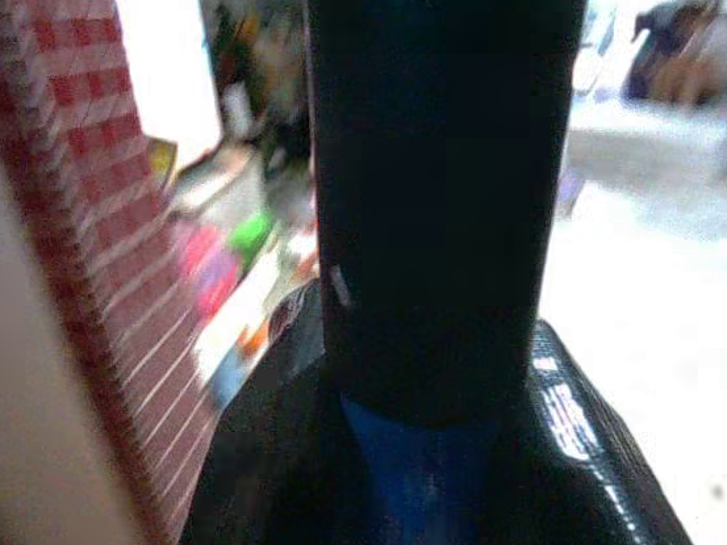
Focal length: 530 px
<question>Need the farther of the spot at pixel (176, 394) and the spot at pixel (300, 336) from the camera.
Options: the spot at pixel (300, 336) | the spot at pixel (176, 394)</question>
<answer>the spot at pixel (176, 394)</answer>
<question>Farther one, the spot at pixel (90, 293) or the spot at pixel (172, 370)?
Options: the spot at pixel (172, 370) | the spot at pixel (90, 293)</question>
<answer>the spot at pixel (172, 370)</answer>
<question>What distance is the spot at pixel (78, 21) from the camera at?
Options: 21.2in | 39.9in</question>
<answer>21.2in</answer>
